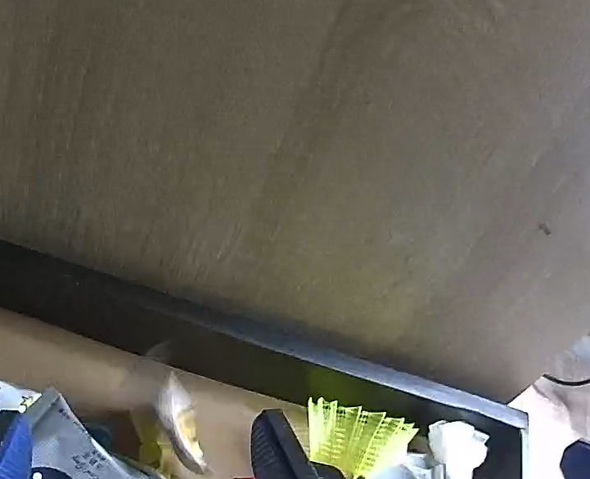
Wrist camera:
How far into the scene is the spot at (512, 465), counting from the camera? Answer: 0.271 metres
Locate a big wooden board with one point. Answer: (152, 21)
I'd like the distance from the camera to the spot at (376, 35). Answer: 0.166 metres
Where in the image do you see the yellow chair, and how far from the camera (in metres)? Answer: not in frame
